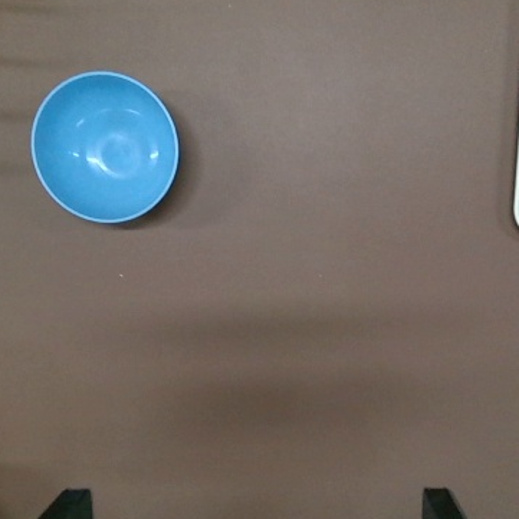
How wide should I open the fingers to get around the blue bowl? [cm] Answer: 13.2 cm
In this picture, how far from the camera is the blue bowl? [cm] Answer: 53.9 cm
